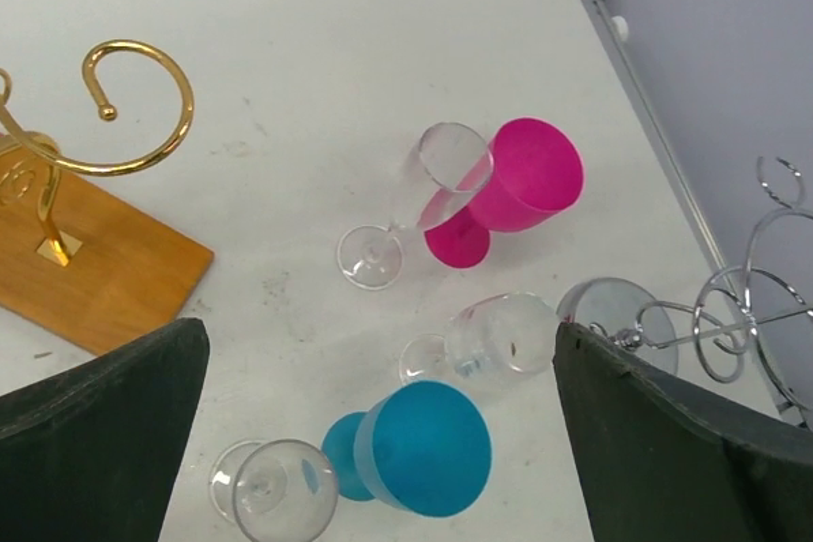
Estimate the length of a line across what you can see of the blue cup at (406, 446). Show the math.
Actual span ≈ 7.9 cm
Edges: (384, 401), (442, 516)
Span in pixels = √((442 − 384)² + (516 − 401)²) = 129 px
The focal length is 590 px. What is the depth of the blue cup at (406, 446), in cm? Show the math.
Depth = focal length × actual span ÷ span in pixels = 590 × 7.9 ÷ 129 = 36.1 cm
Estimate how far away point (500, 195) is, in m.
0.469
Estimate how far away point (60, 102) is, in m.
0.529
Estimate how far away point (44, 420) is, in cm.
8.3
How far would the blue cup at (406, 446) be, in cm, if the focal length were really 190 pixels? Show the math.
Depth = focal length × actual span ÷ span in pixels = 190 × 7.9 ÷ 129 = 11.6 cm
